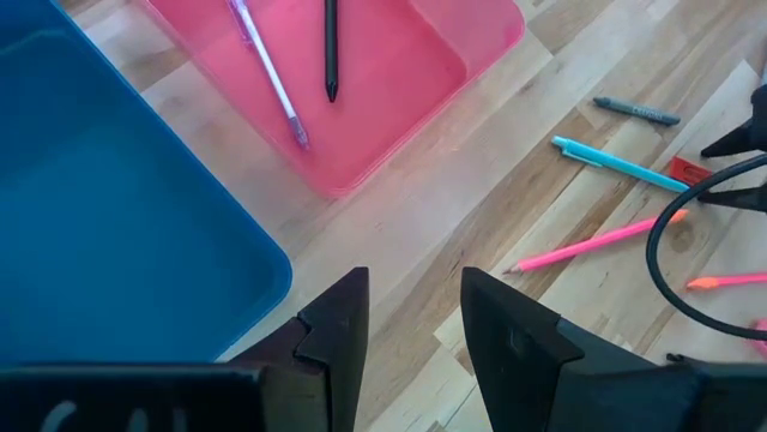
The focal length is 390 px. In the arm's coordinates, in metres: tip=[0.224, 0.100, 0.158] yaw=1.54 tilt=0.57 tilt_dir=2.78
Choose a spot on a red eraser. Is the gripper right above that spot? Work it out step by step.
Red eraser: pixel (686, 172)
Spot straight below the gripper: (353, 290)
Gap right in the picture: about 0.304 m
Gap up in the picture: about 0.104 m
Picture right, in the arm's axes = (cos(yaw), sin(yaw)) = (cos(1.54), sin(1.54)) = (0.031, 1.000)
Picture up, in the arm's axes = (-sin(yaw), cos(yaw)) = (-1.000, 0.031)
Move = gap right * picture right + gap up * picture up = 0.304 * (0.031, 1.000) + 0.104 * (-1.000, 0.031) = (-0.095, 0.307) m
Goal = tip + move = (0.224, 0.100) + (-0.095, 0.307) = (0.129, 0.407) m
Length of the move = sqrt((-0.095)^2 + 0.307^2) = 0.321 m
Lined up (within 0.02 m)? 0.321 >= 0.02, so no
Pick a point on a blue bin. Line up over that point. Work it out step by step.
Blue bin: pixel (145, 270)
Spot straight below the gripper: (353, 290)
Gap right in the picture: about -0.137 m
Gap up in the picture: about 0.013 m
Picture right, in the arm's axes = (cos(yaw), sin(yaw)) = (cos(1.54), sin(1.54)) = (0.031, 1.000)
Picture up, in the arm's axes = (-sin(yaw), cos(yaw)) = (-1.000, 0.031)
Move = gap right * picture right + gap up * picture up = -0.137 * (0.031, 1.000) + 0.013 * (-1.000, 0.031) = (-0.017, -0.137) m
Goal = tip + move = (0.224, 0.100) + (-0.017, -0.137) = (0.207, -0.037) m
Length of the move = sqrt((-0.017)^2 + (-0.137)^2) = 0.138 m
Lined up before moving (within 0.02 m)? 0.138 >= 0.02, so no
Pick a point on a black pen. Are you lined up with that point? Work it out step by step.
Black pen: pixel (331, 43)
Spot straight below the gripper: (353, 290)
Gap right in the picture: about -0.021 m
Gap up in the picture: about 0.185 m
Picture right, in the arm's axes = (cos(yaw), sin(yaw)) = (cos(1.54), sin(1.54)) = (0.031, 1.000)
Picture up, in the arm's axes = (-sin(yaw), cos(yaw)) = (-1.000, 0.031)
Move = gap right * picture right + gap up * picture up = -0.021 * (0.031, 1.000) + 0.185 * (-1.000, 0.031) = (-0.186, -0.015) m
Goal = tip + move = (0.224, 0.100) + (-0.186, -0.015) = (0.038, 0.085) m
Length of the move = sqrt((-0.186)^2 + (-0.015)^2) = 0.187 m
Lined up (within 0.02 m)? 0.187 >= 0.02, so no
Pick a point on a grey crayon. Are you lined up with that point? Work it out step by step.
Grey crayon: pixel (611, 103)
Spot straight below the gripper: (353, 290)
Gap right in the picture: about 0.230 m
Gap up in the picture: about 0.163 m
Picture right, in the arm's axes = (cos(yaw), sin(yaw)) = (cos(1.54), sin(1.54)) = (0.031, 1.000)
Picture up, in the arm's axes = (-sin(yaw), cos(yaw)) = (-1.000, 0.031)
Move = gap right * picture right + gap up * picture up = 0.230 * (0.031, 1.000) + 0.163 * (-1.000, 0.031) = (-0.156, 0.235) m
Goal = tip + move = (0.224, 0.100) + (-0.156, 0.235) = (0.068, 0.335) m
Length of the move = sqrt((-0.156)^2 + 0.235^2) = 0.282 m
Lined up (within 0.02 m)? 0.282 >= 0.02, so no
